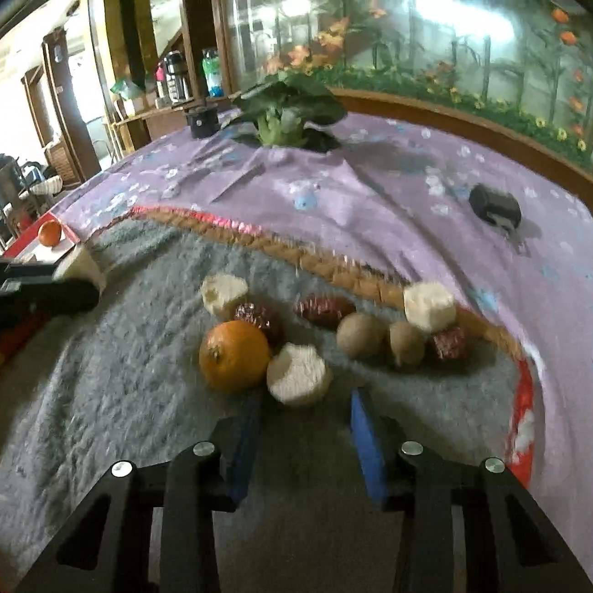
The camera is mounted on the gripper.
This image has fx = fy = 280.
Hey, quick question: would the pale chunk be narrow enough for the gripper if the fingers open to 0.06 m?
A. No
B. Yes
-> B
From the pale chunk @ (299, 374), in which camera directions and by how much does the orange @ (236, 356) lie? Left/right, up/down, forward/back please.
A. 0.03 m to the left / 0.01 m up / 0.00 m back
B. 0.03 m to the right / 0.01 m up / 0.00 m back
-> A
